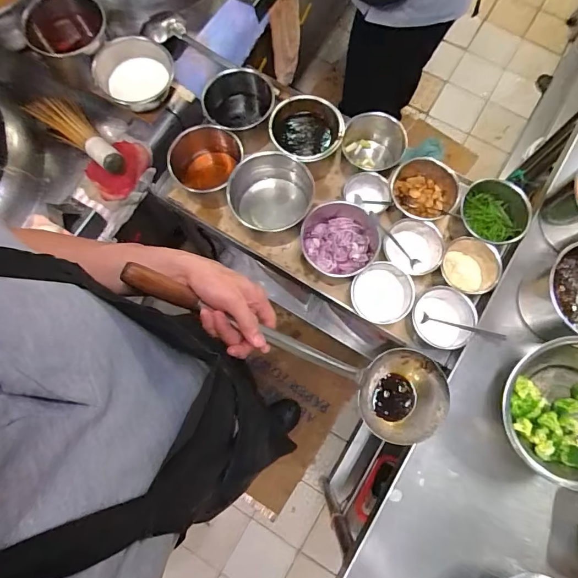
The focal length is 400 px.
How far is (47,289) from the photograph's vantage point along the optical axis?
30.6cm

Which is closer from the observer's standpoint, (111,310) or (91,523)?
(91,523)

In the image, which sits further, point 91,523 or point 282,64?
point 282,64

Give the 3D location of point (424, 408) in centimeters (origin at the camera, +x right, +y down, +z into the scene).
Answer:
(21.3, 18.8, 63.1)

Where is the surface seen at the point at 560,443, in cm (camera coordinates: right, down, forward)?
(45.1, 25.7, 66.8)

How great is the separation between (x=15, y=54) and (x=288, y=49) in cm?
72.6

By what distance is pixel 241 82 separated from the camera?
0.92 meters

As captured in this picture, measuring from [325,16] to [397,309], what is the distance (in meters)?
1.00

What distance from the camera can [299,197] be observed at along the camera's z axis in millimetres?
877

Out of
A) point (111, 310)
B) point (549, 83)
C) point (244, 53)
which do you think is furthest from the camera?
point (549, 83)

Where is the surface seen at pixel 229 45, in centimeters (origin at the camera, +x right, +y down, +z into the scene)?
(-14.8, -60.7, 100.4)

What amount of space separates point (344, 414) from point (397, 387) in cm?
88.1

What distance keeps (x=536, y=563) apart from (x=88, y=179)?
1111 mm

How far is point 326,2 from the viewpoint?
1.17 meters

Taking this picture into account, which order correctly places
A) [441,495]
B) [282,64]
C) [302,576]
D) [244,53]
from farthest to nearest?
[302,576] → [282,64] → [244,53] → [441,495]

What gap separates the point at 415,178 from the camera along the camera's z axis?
0.89 metres

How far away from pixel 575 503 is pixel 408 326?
0.41 meters

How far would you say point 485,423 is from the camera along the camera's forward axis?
2.409 feet

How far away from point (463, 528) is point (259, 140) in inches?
33.28

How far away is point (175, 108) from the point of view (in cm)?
94.3

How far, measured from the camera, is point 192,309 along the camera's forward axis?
498 mm

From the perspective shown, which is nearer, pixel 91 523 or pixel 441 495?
pixel 91 523

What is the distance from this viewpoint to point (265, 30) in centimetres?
107.1
